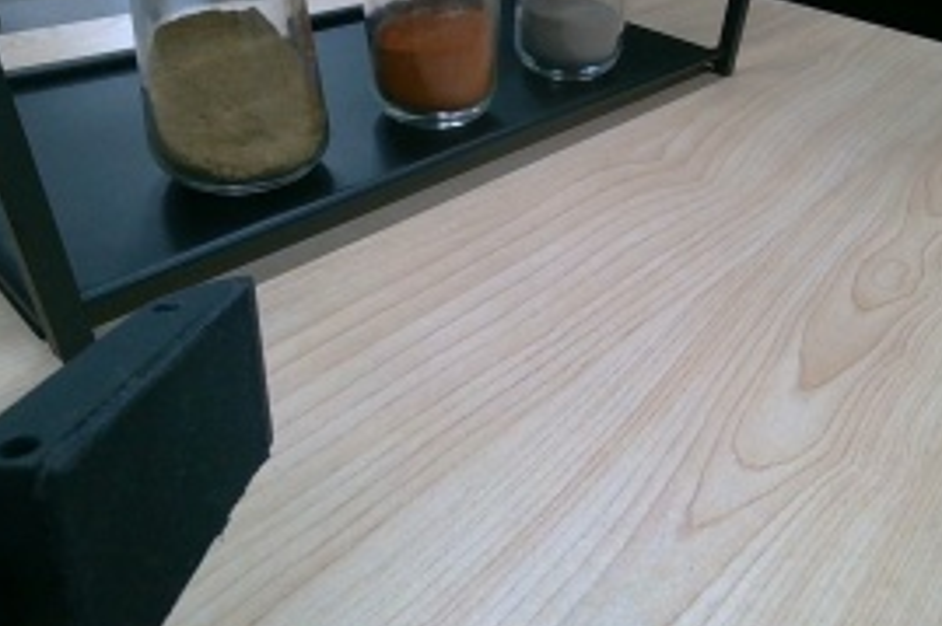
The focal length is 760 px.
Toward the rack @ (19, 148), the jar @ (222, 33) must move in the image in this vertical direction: down.
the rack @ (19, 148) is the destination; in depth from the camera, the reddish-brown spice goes closer
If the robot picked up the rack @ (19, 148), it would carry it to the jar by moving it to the right in the frame.
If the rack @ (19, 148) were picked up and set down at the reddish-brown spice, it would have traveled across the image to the right.
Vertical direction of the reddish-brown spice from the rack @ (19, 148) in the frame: up
